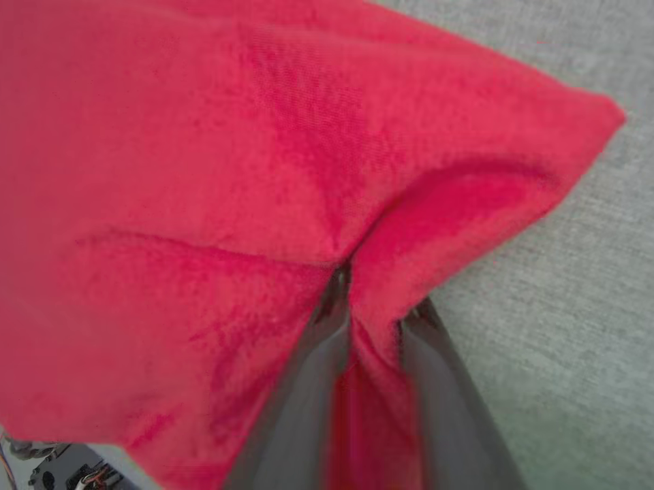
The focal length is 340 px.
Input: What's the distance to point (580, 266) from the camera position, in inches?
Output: 2.8
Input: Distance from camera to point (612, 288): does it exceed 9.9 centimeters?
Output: no
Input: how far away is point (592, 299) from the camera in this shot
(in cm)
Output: 7.2
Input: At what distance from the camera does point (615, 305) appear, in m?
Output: 0.070
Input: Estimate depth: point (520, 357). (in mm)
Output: 79
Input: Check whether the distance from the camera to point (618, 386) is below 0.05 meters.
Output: no
